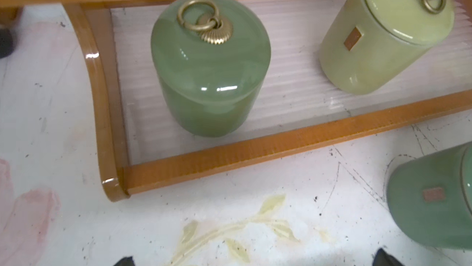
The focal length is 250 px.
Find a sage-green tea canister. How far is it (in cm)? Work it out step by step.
Pixel: (211, 47)
Edges: (159, 79), (270, 46)
Apparent size = √((270 − 159)² + (79 − 46)²) = 116 px
Physical size ≈ 7.2 cm
Distance from the camera = focal length × physical size ÷ apparent size = 250 × 7.2 ÷ 116 = 15.5 cm
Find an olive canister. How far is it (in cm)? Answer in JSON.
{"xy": [394, 19], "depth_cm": 17.8}
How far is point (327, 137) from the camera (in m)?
0.229
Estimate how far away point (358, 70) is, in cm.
22.4
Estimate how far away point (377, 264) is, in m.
0.094
